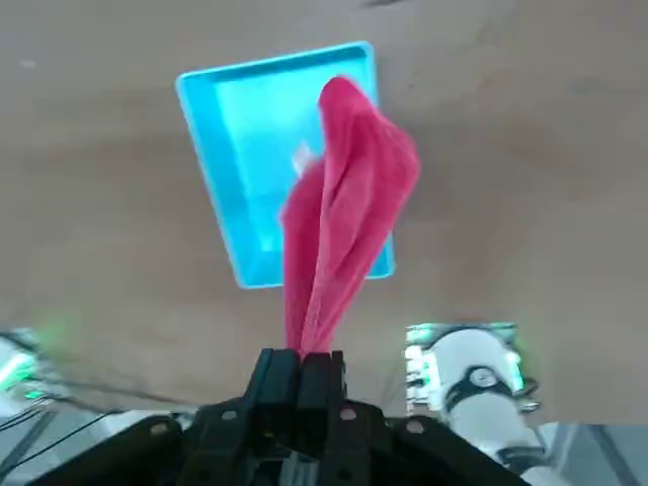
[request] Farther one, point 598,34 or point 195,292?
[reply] point 195,292
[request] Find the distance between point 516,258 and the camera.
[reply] ~665 mm
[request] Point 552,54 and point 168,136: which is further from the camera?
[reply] point 168,136
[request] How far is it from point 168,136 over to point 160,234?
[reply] ~186 mm
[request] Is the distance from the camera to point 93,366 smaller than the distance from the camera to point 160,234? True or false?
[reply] false
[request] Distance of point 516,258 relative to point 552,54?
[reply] ~315 mm
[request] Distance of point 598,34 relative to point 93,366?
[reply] ~1125 mm
